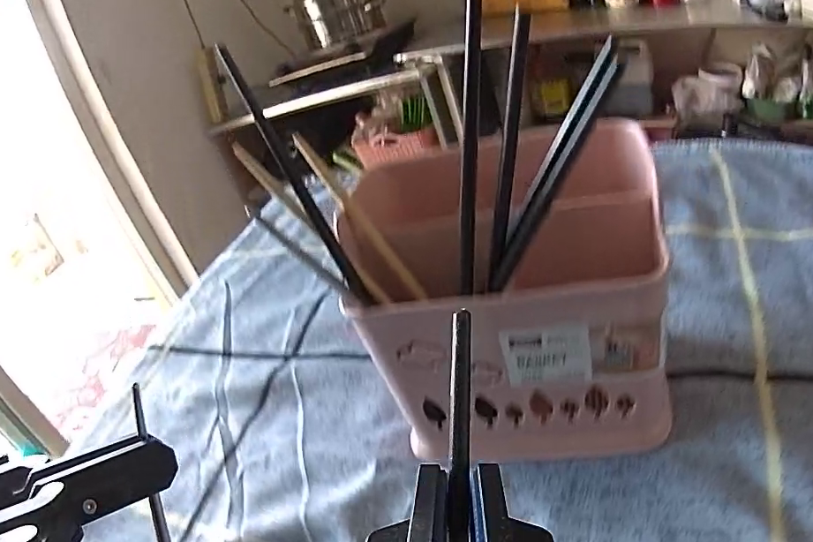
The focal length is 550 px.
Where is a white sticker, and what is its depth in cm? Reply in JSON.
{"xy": [545, 352], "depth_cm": 23.8}
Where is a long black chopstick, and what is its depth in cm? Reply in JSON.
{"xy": [570, 141], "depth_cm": 17.1}
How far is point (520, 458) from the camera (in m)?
0.286
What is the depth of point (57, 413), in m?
1.770
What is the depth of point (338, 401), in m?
0.357
